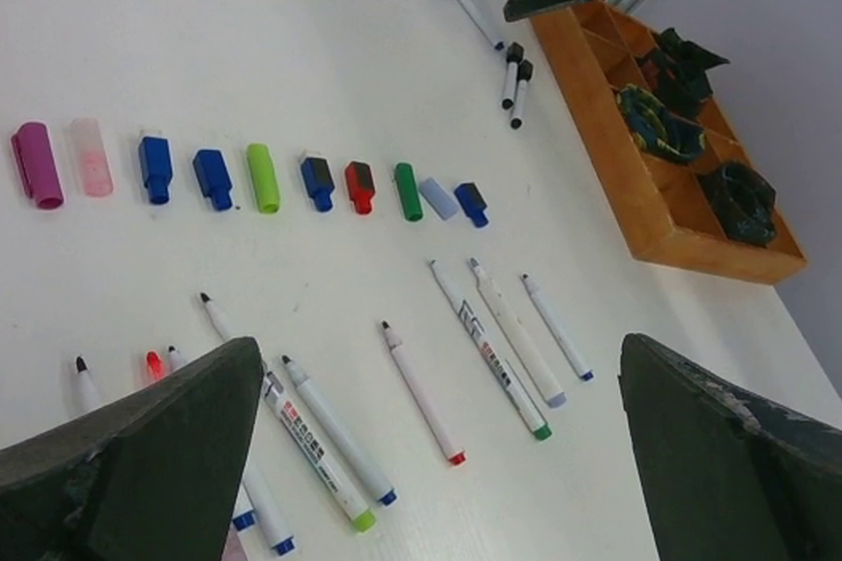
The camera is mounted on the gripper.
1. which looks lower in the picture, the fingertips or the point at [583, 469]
The point at [583, 469] is lower in the picture.
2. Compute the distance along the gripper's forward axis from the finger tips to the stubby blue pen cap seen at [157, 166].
It's 6.1 inches.
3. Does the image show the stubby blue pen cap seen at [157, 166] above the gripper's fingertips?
Yes.
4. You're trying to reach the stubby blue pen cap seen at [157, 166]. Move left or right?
left
